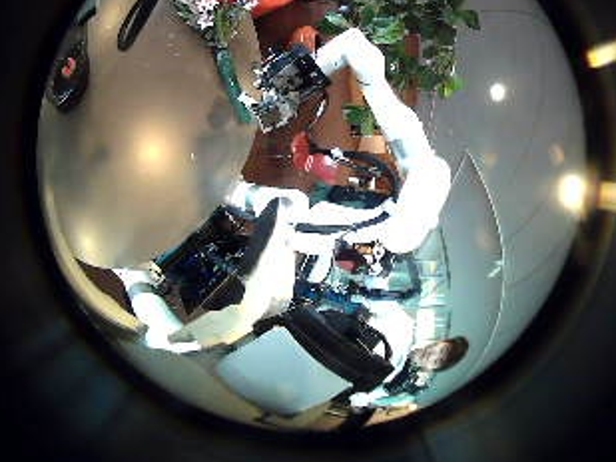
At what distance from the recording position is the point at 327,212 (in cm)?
39.9

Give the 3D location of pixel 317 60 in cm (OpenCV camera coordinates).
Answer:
(2.1, -35.5, 18.0)

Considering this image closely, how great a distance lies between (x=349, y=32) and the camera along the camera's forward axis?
0.115 metres

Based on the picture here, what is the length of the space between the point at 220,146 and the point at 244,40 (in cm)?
38.2

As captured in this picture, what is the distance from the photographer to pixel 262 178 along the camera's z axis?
164.5cm

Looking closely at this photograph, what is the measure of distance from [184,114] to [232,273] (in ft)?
1.377

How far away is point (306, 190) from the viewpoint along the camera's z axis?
2829mm

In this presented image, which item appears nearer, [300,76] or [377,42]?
[300,76]

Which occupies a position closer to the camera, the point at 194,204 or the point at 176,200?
the point at 176,200

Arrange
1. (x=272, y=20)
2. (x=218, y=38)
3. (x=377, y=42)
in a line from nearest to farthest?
(x=218, y=38)
(x=377, y=42)
(x=272, y=20)

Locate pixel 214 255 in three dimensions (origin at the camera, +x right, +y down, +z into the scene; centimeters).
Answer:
(-26.4, 9.5, 42.4)

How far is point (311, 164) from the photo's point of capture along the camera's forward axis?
1.645 m

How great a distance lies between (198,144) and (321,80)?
37.6 cm

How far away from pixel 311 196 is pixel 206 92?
271.8 centimetres

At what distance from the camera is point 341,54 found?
6.33 inches

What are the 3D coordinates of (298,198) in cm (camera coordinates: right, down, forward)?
(-2.9, -9.1, 43.0)

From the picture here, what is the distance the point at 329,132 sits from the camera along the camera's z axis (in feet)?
10.268

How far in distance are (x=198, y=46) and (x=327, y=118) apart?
11.530 ft

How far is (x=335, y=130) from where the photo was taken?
3.529 metres

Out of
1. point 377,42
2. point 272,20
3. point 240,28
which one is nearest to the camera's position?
point 240,28

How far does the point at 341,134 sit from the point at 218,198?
16.238ft

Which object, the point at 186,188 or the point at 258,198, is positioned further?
the point at 258,198

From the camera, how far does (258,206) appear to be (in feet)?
1.496
